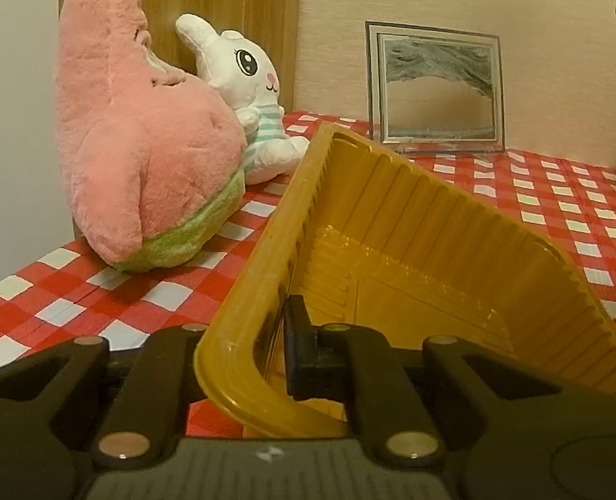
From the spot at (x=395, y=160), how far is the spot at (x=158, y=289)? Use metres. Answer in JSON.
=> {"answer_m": 0.185}
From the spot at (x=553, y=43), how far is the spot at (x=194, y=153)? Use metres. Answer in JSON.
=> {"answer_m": 0.608}
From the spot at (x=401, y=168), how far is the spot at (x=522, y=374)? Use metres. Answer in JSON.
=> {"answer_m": 0.250}
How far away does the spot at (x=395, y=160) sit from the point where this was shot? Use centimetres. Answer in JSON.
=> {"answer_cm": 31.6}
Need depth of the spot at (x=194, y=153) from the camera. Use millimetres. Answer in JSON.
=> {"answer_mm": 308}
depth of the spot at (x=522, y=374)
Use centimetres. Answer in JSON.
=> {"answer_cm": 8.0}
